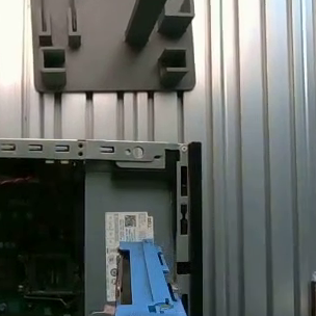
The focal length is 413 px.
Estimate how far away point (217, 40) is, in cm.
55.6
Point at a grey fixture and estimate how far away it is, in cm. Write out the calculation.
Location: (108, 20)
Edge pixels: (31, 20), (193, 17)
Span in pixels = sqrt((193 - 31)^2 + (20 - 17)^2) = 162 px
Real span: about 20.1 cm
Distance from the camera = focal length * real span / span in pixels = 413 * 20.1 / 162 = 51.2 cm
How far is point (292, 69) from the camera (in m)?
0.569
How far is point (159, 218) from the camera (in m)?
0.367
